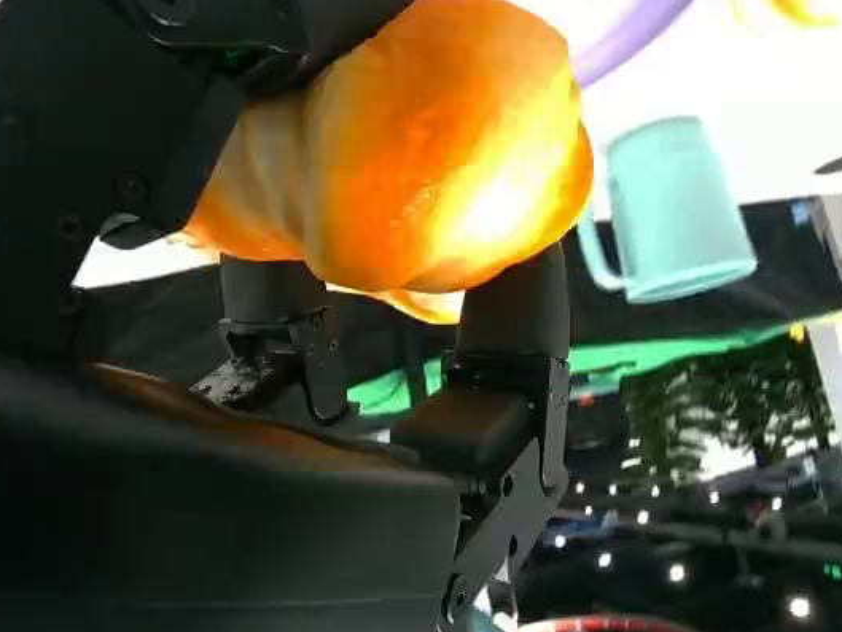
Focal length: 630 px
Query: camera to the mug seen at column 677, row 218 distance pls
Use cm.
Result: 35.3 centimeters
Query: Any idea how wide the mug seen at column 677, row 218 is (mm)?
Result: 89 millimeters
